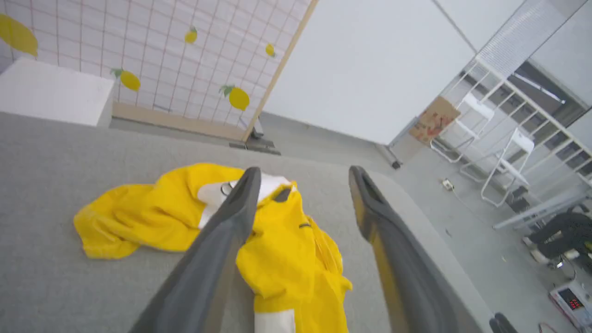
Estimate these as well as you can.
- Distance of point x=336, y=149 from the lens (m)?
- Approximately 1.498 m
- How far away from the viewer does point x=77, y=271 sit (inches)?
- Approximately 6.7 in
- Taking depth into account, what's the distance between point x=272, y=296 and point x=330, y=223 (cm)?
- Approximately 18.2 cm
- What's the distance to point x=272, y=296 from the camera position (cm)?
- Approximately 20.9 cm
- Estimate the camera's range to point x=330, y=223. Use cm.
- Approximately 37.1 cm
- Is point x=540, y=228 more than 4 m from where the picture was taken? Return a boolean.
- False
